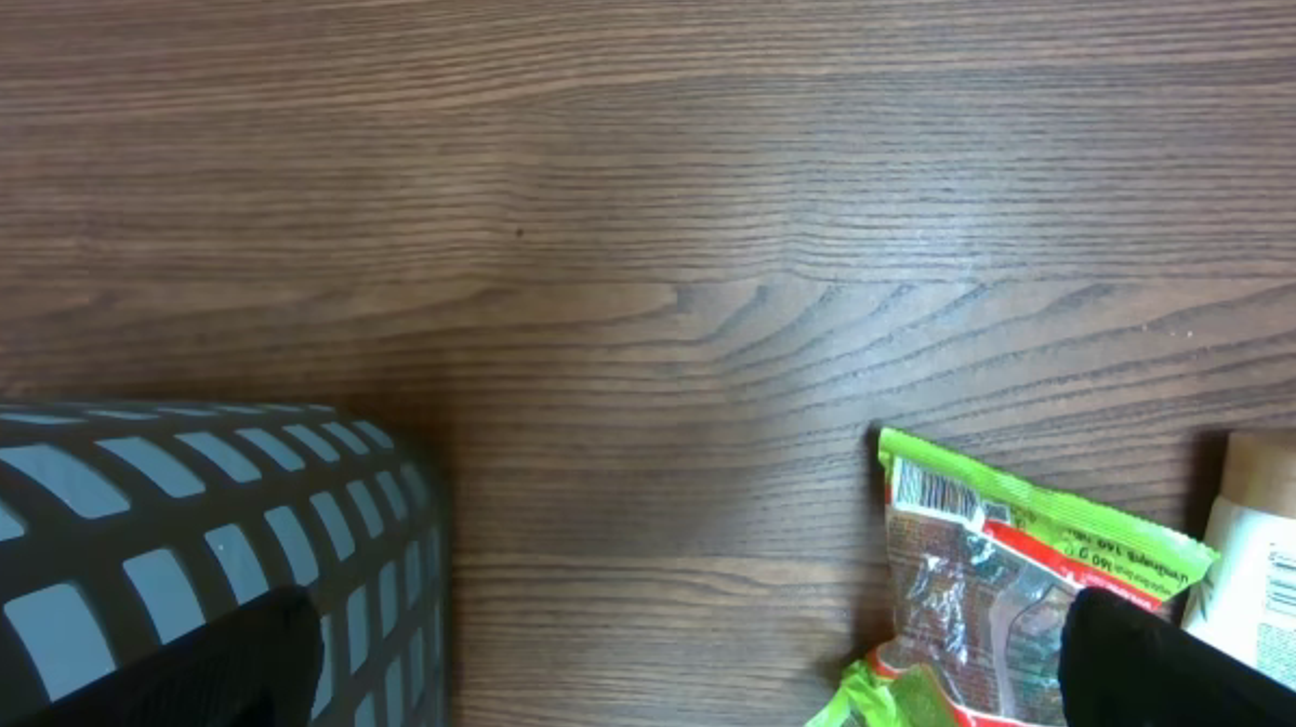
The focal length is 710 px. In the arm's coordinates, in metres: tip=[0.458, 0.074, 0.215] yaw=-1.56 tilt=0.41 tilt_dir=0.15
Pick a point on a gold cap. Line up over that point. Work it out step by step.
Gold cap: at (1294, 474)
Where the gripper would land: (706, 430)
Error right in the image ~ 0.223 m
Error up in the image ~ -0.007 m
Image right, in the arm's axes = (cos(yaw), sin(yaw)) = (cos(-1.56), sin(-1.56)) = (0.011, -1.000)
Image up, in the arm's axes = (-sin(yaw), cos(yaw)) = (1.000, 0.011)
Move = error right * image right + error up * image up = 0.223 * (0.011, -1.000) + (-0.007) * (1.000, 0.011) = (-0.005, -0.223) m
Goal = tip + move = (0.458, 0.074) + (-0.005, -0.223) = (0.453, -0.149) m
Length of the move = sqrt((-0.005)**2 + (-0.223)**2) = 0.223 m
Lined up before moving (within 0.02 m)? 0.223 >= 0.02, so no
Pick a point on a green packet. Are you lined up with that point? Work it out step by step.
Green packet: at (1002, 542)
Where the gripper would land: (706, 430)
Error right in the image ~ 0.118 m
Error up in the image ~ -0.036 m
Image right, in the arm's axes = (cos(yaw), sin(yaw)) = (cos(-1.56), sin(-1.56)) = (0.011, -1.000)
Image up, in the arm's axes = (-sin(yaw), cos(yaw)) = (1.000, 0.011)
Move = error right * image right + error up * image up = 0.118 * (0.011, -1.000) + (-0.036) * (1.000, 0.011) = (-0.035, -0.118) m
Goal = tip + move = (0.458, 0.074) + (-0.035, -0.118) = (0.423, -0.044) m
Length of the move = sqrt((-0.035)**2 + (-0.118)**2) = 0.123 m
Lined up (within 0.02 m)? 0.123 >= 0.02, so no
